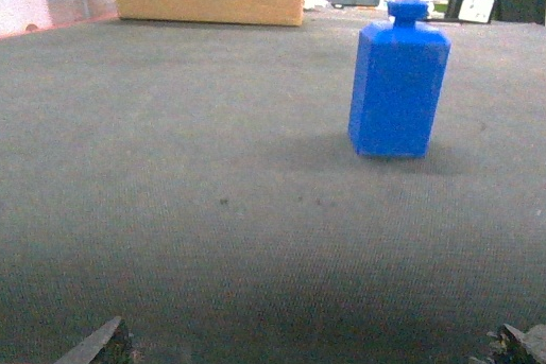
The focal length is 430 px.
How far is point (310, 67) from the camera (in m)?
0.55
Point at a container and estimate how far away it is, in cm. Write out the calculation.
Pixel: (402, 57)
Opposite edges: (354, 73), (441, 83)
Apparent span = √((441 - 354)² + (83 - 73)²) = 88 px
Actual span ≈ 5.3 cm
Depth = focal length · actual span / apparent span = 430 · 5.3 / 88 = 25.9 cm
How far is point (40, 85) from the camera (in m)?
0.43
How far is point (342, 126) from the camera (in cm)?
33.1
